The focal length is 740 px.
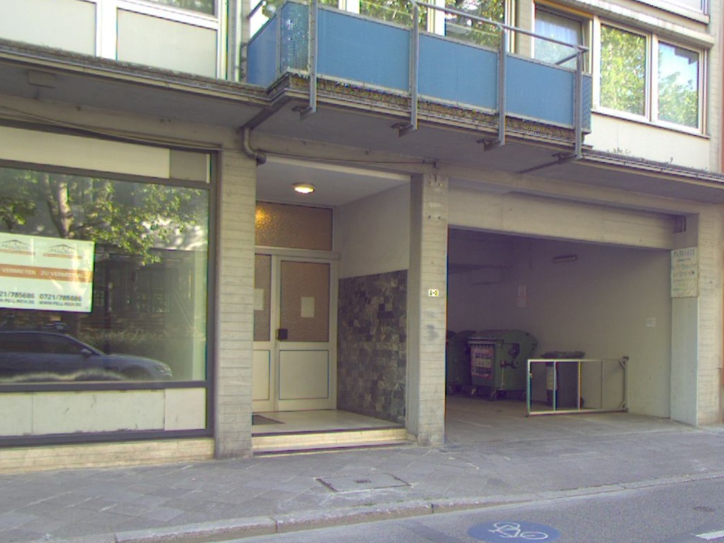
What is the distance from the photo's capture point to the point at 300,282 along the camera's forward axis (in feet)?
37.6

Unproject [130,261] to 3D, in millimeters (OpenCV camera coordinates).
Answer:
(-3957, -144, 13067)

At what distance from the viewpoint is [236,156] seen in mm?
8492

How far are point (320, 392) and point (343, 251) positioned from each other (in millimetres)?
2133

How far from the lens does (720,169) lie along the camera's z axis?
36.4 feet

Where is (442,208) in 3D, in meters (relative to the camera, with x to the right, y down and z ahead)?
(1.13, -0.83, 10.30)

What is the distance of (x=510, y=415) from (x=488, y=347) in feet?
11.8

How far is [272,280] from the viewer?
36.7ft

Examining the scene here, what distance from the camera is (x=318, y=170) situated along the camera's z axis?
964 centimetres

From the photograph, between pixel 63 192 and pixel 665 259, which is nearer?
pixel 63 192

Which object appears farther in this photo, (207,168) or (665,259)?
(665,259)

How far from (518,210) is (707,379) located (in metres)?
4.34

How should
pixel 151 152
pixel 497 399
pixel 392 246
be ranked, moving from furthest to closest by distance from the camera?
pixel 497 399
pixel 392 246
pixel 151 152

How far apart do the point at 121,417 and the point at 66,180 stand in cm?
259

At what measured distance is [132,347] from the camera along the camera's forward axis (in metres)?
12.6

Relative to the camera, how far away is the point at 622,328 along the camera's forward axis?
1328 centimetres

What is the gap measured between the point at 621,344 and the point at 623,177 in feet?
12.9

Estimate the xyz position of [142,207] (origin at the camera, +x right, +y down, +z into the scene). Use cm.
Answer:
(-290, -81, 1021)

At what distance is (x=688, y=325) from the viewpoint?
38.6ft

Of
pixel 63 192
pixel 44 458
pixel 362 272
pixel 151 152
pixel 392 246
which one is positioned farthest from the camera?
pixel 362 272

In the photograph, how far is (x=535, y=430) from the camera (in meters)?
10.1

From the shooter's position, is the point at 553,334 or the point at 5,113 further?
the point at 553,334

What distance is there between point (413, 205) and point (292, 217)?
2620 mm
